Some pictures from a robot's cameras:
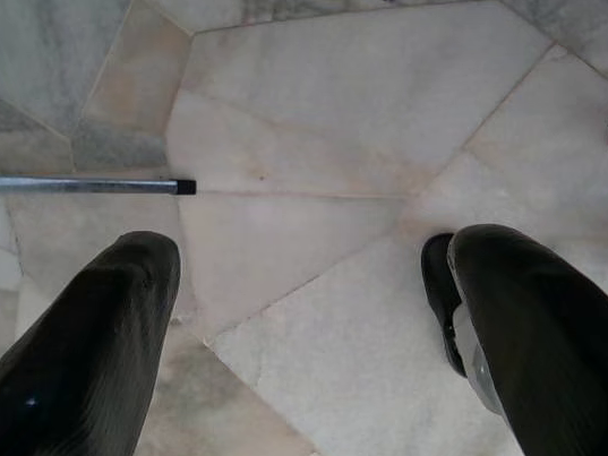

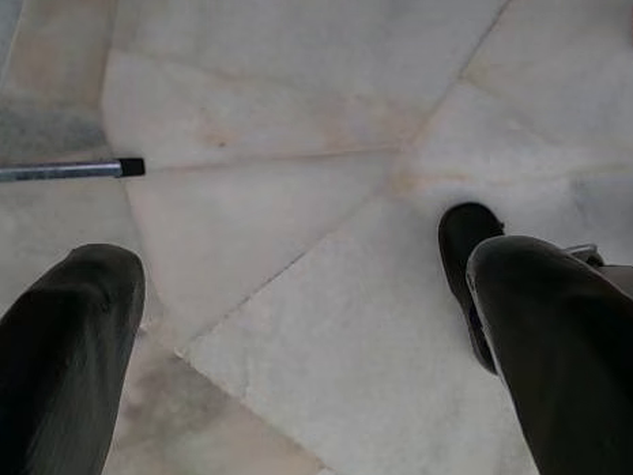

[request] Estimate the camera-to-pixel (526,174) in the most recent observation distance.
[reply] 62.1 cm
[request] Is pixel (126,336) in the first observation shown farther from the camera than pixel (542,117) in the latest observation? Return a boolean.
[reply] False
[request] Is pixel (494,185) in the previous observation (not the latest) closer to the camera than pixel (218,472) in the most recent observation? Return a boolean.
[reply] True
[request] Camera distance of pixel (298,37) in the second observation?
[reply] 63.1 cm
